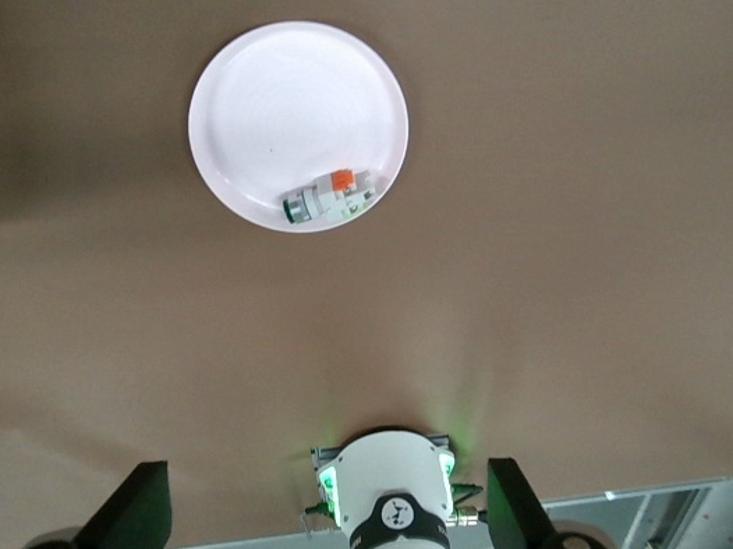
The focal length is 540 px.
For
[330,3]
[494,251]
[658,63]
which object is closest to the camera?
[330,3]

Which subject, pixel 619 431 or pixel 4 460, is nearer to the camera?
pixel 4 460

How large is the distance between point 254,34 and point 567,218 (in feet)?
1.147

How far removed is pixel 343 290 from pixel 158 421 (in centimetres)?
29.6

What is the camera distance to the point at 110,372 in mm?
606

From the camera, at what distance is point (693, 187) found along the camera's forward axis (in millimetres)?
547

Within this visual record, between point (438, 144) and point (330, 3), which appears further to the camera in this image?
point (438, 144)

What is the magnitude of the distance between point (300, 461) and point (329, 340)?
224 millimetres

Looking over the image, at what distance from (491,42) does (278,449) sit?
55.0cm

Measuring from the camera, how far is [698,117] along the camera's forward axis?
503 millimetres

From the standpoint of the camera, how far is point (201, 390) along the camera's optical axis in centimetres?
63.8

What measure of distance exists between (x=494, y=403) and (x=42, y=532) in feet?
2.189

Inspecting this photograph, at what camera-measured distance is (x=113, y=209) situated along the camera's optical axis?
0.494m

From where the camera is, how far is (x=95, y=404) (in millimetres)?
633

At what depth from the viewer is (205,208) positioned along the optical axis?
50.4cm

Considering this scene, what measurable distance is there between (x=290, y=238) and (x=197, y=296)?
0.119 metres

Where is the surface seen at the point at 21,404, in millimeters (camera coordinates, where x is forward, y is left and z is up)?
(619, 400, -151)

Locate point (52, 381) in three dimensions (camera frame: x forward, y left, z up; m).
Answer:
(0.603, 0.355, -0.120)

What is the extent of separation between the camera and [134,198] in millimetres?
490

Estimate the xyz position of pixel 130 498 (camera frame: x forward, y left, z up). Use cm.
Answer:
(12.6, 5.6, -5.3)

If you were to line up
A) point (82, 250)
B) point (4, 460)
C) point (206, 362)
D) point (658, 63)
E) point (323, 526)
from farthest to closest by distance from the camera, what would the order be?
point (323, 526), point (4, 460), point (206, 362), point (82, 250), point (658, 63)

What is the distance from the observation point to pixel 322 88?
44.8 centimetres

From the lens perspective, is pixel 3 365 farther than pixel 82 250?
Yes
